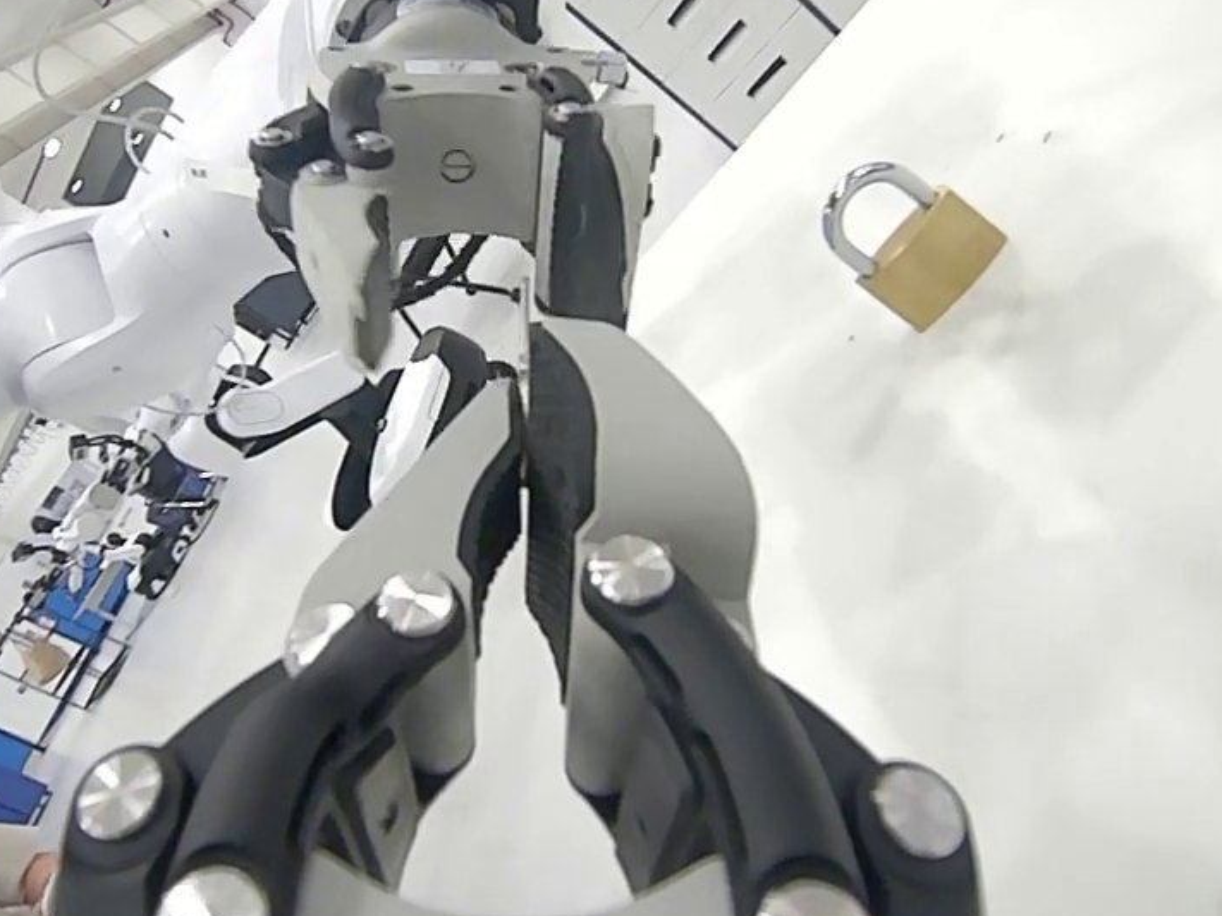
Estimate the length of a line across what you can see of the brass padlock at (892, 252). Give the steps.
Actual size ≈ 4.4 cm
Endpoints: (863, 289), (945, 187)
Size in the image = √((945 − 863)² + (289 − 187)²) = 131 px
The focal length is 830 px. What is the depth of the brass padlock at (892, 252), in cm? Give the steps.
Depth = focal length × actual size / size in the image = 830 × 4.4 / 131 = 27.9 cm
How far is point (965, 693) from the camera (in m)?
0.218
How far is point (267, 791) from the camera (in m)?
0.066
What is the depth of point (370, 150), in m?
0.173
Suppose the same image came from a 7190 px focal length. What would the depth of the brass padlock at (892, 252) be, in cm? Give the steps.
Depth = focal length × actual size / size in the image = 7190 × 4.4 / 131 = 241.5 cm
